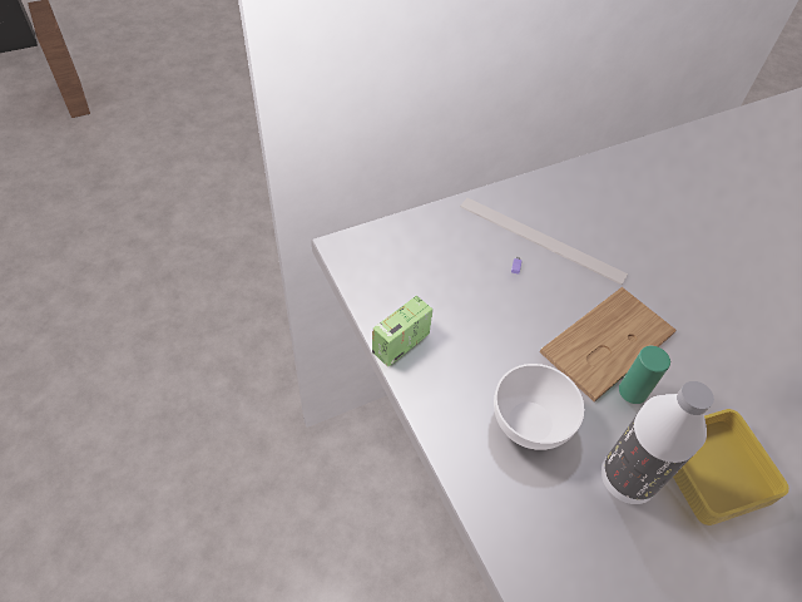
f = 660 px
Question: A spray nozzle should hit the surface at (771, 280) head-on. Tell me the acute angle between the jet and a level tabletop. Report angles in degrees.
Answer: 90

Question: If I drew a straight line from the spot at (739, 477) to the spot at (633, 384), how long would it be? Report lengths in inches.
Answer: 6.4

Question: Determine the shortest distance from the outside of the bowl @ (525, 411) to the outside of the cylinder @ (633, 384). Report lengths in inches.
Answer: 3.0

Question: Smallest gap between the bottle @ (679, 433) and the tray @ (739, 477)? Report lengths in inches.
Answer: 0.7

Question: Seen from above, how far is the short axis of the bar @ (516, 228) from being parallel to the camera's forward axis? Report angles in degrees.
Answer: 33

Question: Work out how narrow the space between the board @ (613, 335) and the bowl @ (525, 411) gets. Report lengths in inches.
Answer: 1.7

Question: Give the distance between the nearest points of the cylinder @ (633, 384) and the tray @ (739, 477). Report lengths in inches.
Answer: 1.9

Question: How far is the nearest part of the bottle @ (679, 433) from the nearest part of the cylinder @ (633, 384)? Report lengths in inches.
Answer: 2.6

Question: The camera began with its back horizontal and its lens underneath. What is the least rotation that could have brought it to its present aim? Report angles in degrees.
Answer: 37

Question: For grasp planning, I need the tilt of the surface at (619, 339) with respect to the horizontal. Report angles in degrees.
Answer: 0

